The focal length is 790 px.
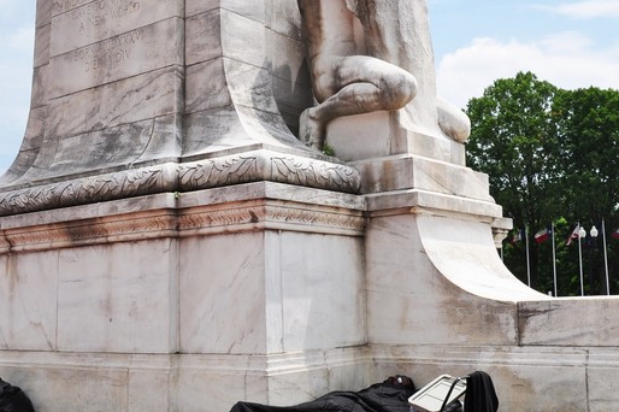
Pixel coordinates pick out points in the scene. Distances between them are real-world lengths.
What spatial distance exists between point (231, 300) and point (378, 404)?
5.28ft

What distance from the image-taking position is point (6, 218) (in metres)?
9.16

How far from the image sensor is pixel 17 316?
9089 mm

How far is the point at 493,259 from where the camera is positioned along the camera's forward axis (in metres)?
8.68

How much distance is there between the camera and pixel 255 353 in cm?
696

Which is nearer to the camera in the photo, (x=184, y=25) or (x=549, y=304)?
(x=549, y=304)

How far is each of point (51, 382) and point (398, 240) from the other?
3.92 m

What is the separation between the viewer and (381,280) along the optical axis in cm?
796

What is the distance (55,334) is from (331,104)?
3811mm

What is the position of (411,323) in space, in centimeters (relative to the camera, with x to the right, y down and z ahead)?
(100, 115, 766)

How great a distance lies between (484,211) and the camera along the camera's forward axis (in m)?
8.83

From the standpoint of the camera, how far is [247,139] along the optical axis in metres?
7.98

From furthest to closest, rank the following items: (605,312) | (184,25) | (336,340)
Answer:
(184,25) → (336,340) → (605,312)

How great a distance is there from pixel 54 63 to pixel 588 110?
33606 mm

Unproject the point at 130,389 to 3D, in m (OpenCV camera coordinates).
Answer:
(-1.69, 1.75, 7.68)

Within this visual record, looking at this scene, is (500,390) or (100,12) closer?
(500,390)

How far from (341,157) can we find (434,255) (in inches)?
65.1

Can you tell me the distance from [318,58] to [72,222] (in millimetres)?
3242

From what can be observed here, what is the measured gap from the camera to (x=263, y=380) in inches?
267

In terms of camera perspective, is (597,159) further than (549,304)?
Yes

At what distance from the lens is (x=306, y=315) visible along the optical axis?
7.33 metres

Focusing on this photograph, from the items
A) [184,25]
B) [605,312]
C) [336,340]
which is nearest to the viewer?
[605,312]

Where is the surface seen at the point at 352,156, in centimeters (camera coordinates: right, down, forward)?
(47, -54, 855)
